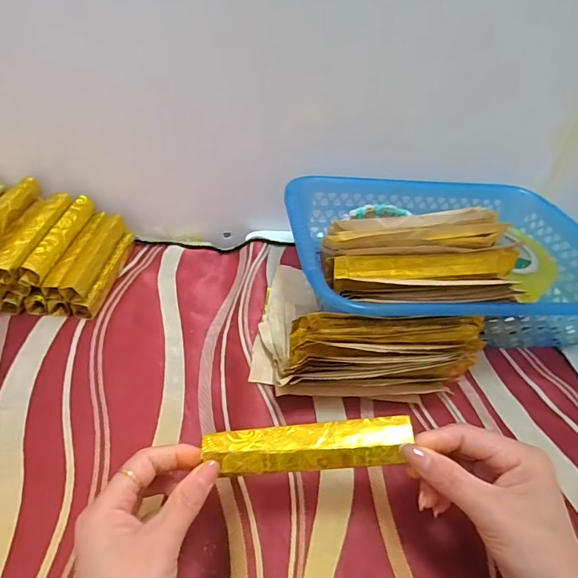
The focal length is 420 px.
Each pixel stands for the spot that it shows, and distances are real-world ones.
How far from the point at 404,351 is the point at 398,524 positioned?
0.403ft

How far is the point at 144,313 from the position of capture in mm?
441

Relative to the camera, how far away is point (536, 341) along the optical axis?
411 millimetres

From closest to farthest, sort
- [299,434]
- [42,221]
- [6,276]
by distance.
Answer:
[299,434] < [6,276] < [42,221]

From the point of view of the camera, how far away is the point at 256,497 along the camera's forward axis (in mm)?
297

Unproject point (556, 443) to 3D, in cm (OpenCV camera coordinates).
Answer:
(22.2, 12.8, 34.9)

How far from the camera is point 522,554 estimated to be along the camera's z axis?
0.22m

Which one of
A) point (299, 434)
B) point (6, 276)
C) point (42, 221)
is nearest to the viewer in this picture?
point (299, 434)

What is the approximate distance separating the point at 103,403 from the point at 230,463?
0.16m

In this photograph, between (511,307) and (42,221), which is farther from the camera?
(42,221)

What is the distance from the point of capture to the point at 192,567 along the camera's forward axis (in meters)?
0.27

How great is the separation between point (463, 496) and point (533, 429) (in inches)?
6.54

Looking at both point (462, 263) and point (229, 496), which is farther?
point (462, 263)

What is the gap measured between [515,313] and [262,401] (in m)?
0.23

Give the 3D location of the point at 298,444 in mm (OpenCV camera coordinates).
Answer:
(6, 95, 257)

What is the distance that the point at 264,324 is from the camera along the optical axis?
412 mm

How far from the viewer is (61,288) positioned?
0.41 metres

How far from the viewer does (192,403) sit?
14.30 inches

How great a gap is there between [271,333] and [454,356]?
0.16m

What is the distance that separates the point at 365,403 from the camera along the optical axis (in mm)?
365

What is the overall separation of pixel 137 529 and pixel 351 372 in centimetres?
17.9

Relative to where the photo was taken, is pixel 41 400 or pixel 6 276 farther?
pixel 6 276

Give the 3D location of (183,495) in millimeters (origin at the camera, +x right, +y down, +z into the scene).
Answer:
(-59, 116, 237)
